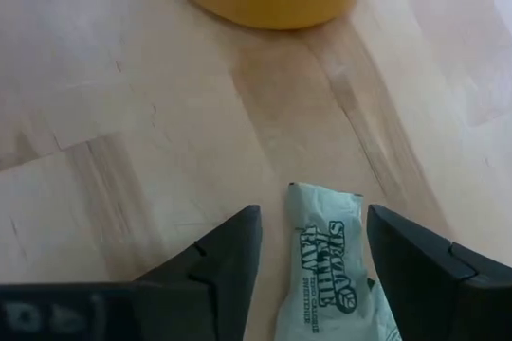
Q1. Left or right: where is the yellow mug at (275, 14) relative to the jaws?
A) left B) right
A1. A) left

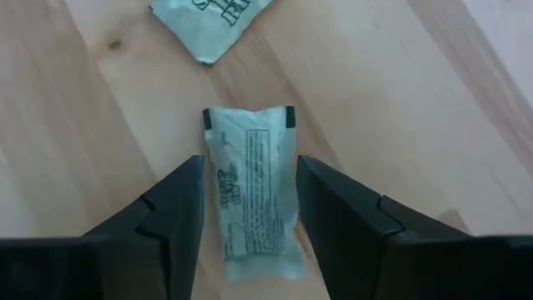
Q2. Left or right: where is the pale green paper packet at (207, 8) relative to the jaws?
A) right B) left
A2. B) left

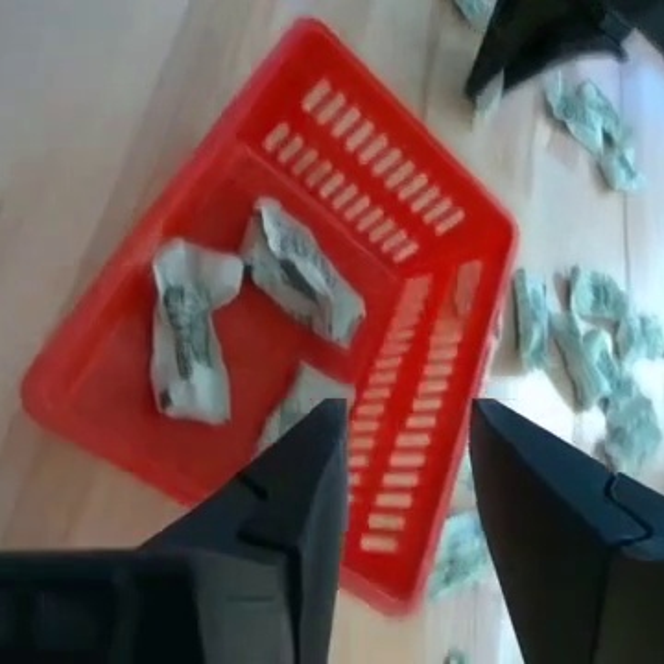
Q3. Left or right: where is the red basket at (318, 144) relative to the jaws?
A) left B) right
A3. A) left

